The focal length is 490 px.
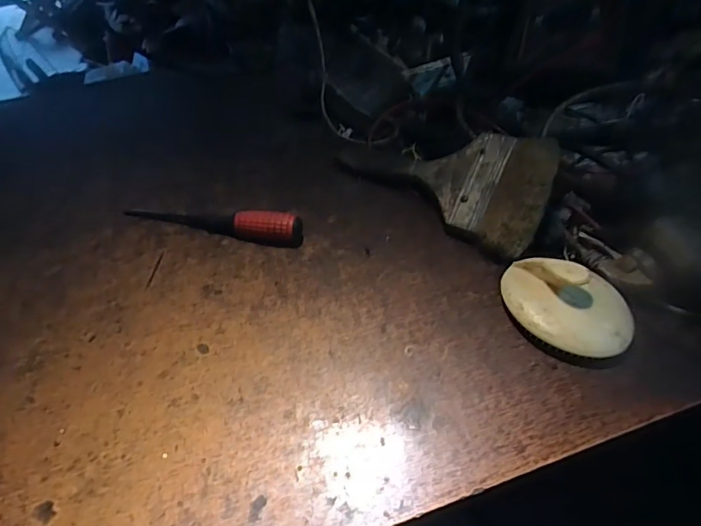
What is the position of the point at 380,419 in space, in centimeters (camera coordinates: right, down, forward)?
(1.9, 10.0, 31.1)

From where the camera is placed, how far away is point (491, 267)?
1.301ft

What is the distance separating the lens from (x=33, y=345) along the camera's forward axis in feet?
1.177

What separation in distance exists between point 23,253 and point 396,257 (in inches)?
12.60

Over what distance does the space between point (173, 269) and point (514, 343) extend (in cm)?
27.5

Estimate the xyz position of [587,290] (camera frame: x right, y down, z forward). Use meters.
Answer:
(0.169, 0.019, 0.349)

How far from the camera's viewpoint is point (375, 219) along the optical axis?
44.3 cm

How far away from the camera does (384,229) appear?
43.2cm

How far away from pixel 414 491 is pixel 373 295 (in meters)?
0.147

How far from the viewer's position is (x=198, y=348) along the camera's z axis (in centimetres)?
35.3

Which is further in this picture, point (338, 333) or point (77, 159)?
point (77, 159)

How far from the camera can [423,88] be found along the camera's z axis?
1.793ft

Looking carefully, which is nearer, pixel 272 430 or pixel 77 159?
pixel 272 430

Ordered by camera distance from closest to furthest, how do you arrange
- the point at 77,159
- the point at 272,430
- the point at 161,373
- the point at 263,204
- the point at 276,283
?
the point at 272,430 → the point at 161,373 → the point at 276,283 → the point at 263,204 → the point at 77,159

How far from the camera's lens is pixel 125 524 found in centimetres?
27.5

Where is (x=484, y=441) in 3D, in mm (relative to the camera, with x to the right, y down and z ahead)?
(82, 110, 301)

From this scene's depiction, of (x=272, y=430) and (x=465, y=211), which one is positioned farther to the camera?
(x=465, y=211)

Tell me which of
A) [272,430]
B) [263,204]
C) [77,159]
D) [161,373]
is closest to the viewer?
[272,430]

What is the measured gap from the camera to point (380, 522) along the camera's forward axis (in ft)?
0.889

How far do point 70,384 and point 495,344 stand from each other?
29.6cm

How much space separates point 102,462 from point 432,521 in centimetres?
35.6

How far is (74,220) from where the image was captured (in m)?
0.453

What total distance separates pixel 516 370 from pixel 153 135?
0.466 metres
